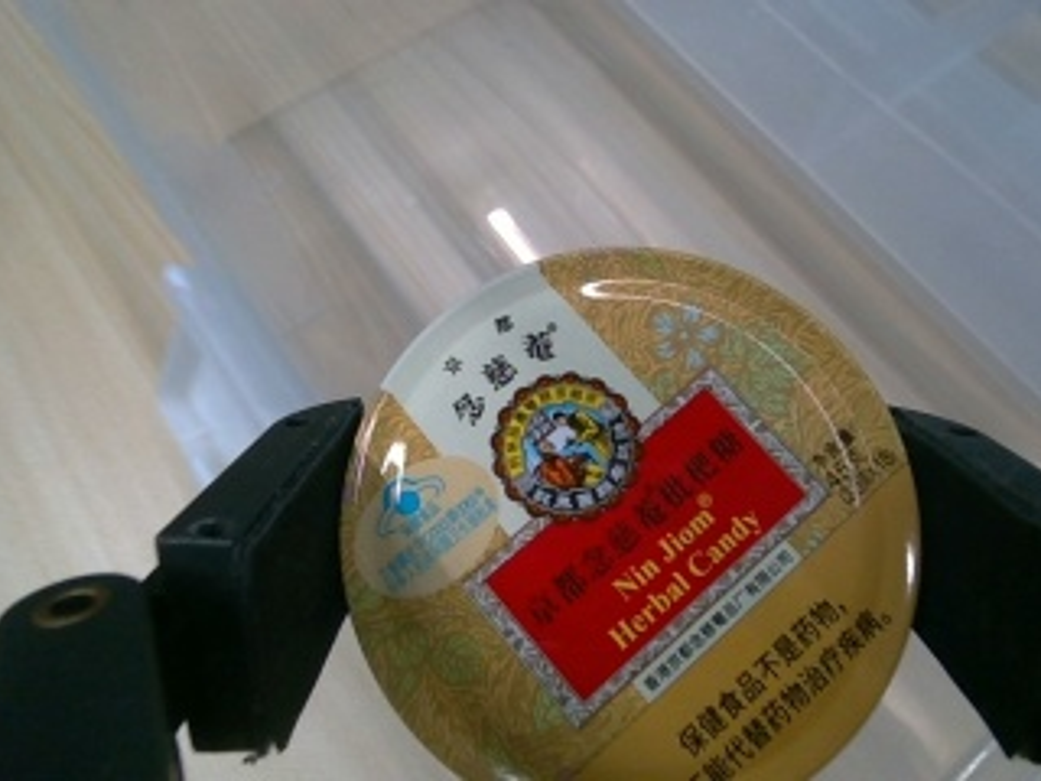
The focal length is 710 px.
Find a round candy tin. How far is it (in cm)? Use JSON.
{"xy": [629, 541], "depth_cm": 7.3}
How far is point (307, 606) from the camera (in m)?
0.07
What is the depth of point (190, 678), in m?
0.07
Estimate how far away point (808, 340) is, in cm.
7.7
